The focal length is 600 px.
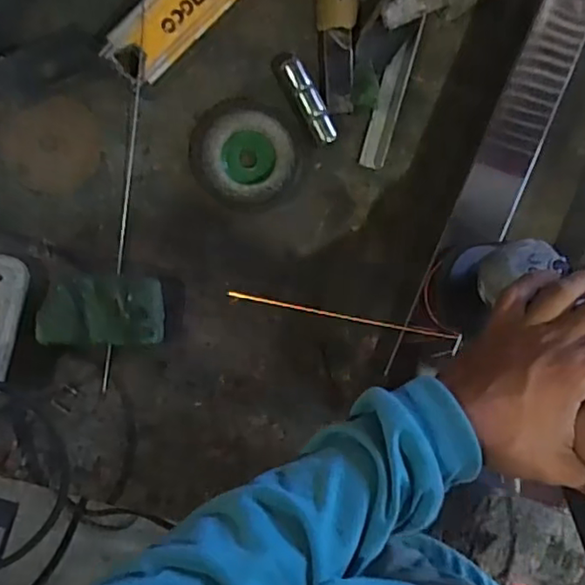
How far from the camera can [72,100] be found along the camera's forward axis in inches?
20.47

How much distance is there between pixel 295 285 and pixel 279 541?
0.920 ft

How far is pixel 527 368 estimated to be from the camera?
361mm

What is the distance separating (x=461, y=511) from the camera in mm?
585

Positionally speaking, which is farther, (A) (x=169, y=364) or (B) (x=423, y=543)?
(A) (x=169, y=364)

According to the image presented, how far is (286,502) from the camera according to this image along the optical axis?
31.6cm

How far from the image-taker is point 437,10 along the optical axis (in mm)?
551

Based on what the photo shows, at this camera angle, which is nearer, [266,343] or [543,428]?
[543,428]

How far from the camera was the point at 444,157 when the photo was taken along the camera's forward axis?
56.3 cm

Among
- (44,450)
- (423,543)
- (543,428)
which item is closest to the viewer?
(543,428)

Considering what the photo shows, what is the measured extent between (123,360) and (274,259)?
0.531ft

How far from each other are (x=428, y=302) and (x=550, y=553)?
304 millimetres

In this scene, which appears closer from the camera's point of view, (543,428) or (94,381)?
(543,428)

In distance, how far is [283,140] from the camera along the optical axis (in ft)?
1.742

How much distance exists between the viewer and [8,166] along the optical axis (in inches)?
20.08

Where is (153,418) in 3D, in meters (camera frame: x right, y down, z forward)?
(-0.126, 0.114, 0.543)

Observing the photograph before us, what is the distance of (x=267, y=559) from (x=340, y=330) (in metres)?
0.289

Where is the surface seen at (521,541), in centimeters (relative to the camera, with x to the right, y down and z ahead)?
(22.7, 24.7, 59.6)

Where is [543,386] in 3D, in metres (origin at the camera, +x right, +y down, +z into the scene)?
(0.148, 0.056, 0.355)

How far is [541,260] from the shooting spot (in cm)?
42.9

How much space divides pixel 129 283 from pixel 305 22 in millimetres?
282

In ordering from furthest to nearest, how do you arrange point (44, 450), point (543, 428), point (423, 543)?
point (44, 450), point (423, 543), point (543, 428)

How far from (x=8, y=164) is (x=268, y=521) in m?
0.379
